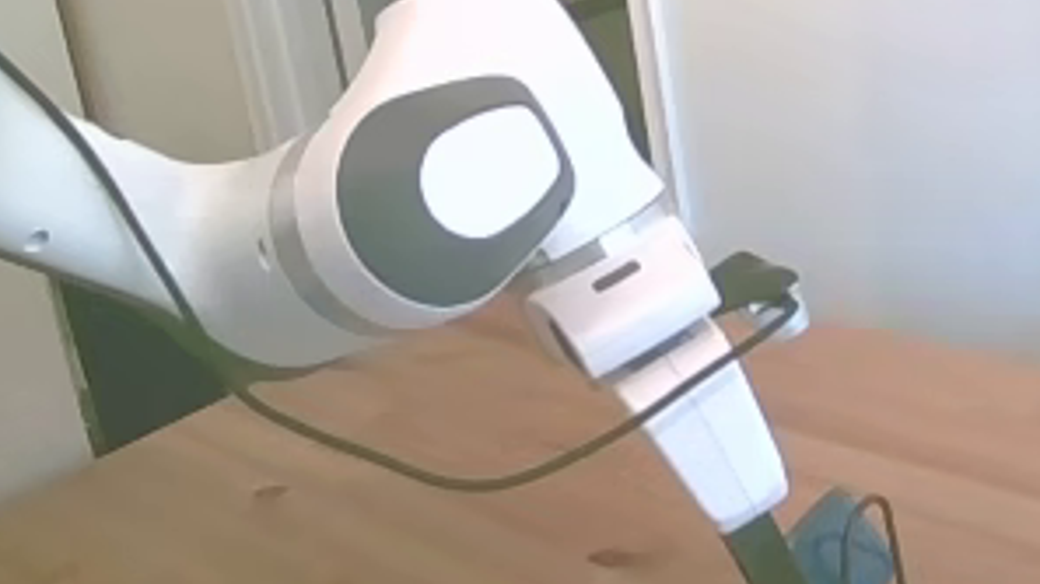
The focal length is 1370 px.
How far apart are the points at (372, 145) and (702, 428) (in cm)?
17.2
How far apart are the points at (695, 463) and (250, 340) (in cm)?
19.4
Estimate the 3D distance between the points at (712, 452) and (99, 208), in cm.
26.3
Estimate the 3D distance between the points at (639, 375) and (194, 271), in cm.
19.1
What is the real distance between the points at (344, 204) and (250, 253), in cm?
6.8
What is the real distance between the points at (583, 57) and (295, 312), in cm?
16.4
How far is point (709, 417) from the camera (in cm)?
55.2
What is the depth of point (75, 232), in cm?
53.7
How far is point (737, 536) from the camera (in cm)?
61.4
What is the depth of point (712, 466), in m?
0.550
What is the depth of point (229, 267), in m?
0.561
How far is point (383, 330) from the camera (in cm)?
54.5
